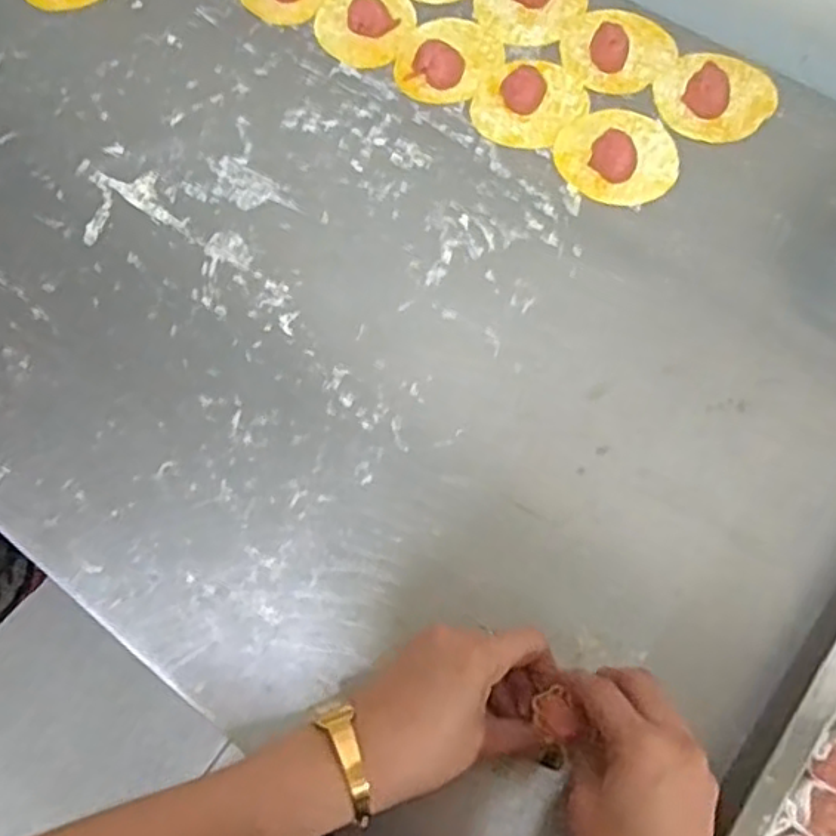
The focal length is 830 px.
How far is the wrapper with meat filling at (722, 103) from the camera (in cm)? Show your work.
Edge pixels: (652, 98), (779, 98)
Actual size: about 9.5 cm
Size in the image = 779 - 652 = 127 px
Depth = focal length * actual size / size in the image = 830 * 9.5 / 127 = 62.1 cm
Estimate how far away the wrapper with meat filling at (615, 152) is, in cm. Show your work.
Edge pixels: (551, 158), (679, 158)
Actual size: about 9.4 cm
Size in the image = 679 - 551 = 128 px
Depth = focal length * actual size / size in the image = 830 * 9.4 / 128 = 61.0 cm
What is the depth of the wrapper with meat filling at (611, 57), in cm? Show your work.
Edge pixels: (559, 51), (678, 51)
Actual size: about 9.3 cm
Size in the image = 678 - 559 = 119 px
Depth = focal length * actual size / size in the image = 830 * 9.3 / 119 = 64.9 cm
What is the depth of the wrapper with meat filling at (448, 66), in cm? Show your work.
Edge pixels: (395, 61), (504, 61)
Actual size: about 8.6 cm
Size in the image = 504 - 395 = 109 px
Depth = focal length * actual size / size in the image = 830 * 8.6 / 109 = 65.5 cm
